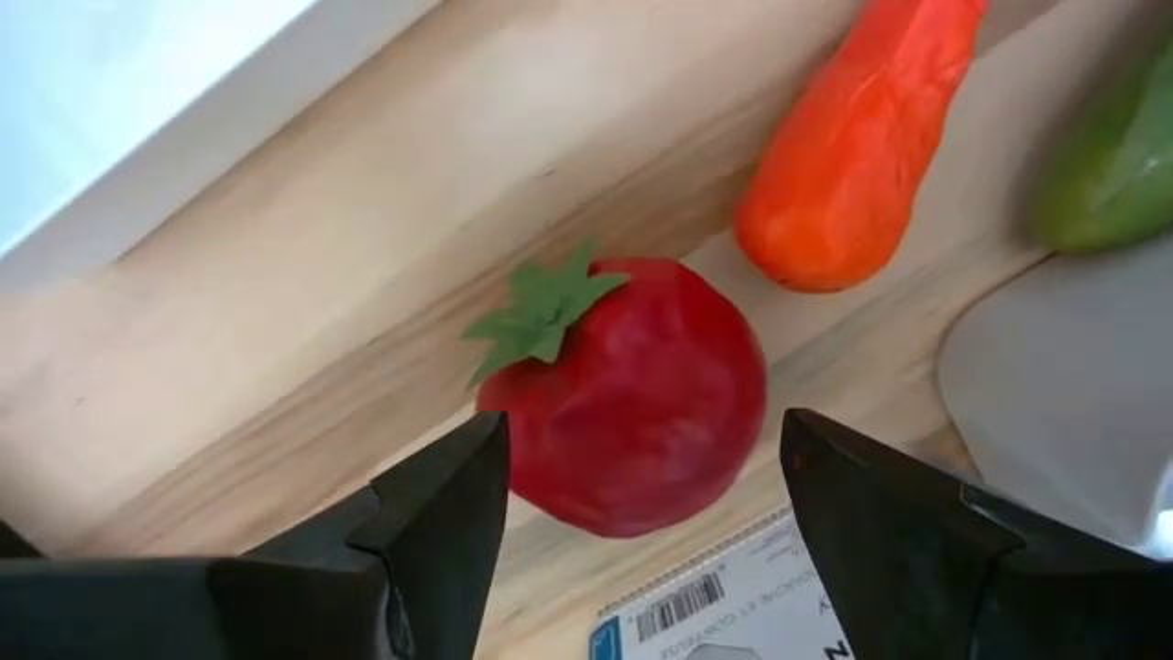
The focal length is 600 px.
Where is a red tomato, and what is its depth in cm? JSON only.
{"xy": [631, 396], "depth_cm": 12.5}
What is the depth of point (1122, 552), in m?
0.058
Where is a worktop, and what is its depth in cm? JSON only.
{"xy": [294, 314], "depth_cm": 17.3}
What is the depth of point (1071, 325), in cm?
14.4
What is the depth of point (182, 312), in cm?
17.2
